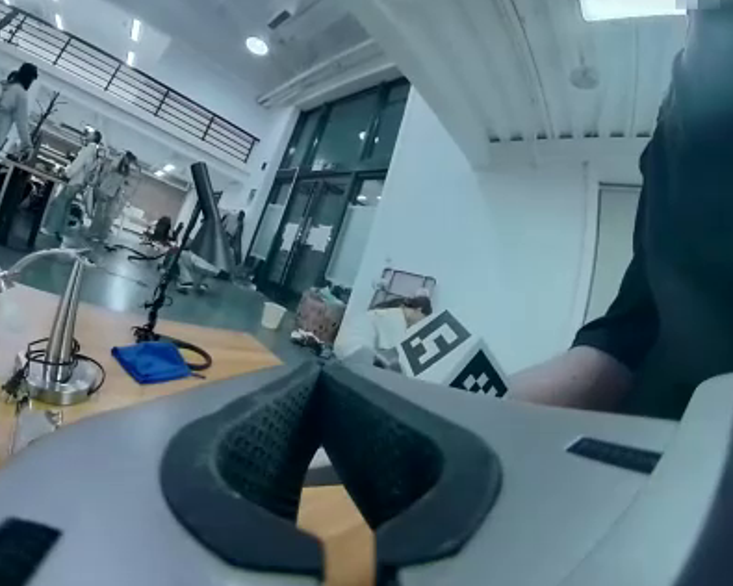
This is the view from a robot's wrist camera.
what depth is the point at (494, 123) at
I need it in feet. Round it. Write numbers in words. Seven feet
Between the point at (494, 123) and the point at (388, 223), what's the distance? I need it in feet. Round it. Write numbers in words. Five feet
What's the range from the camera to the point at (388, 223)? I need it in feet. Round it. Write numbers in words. Eleven feet
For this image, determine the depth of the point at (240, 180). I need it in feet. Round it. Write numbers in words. Sixteen feet
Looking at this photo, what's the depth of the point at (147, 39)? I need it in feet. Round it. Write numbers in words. Eight feet
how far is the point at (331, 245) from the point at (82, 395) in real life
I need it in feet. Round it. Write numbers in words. Twelve feet
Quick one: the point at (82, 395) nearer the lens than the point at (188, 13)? Yes
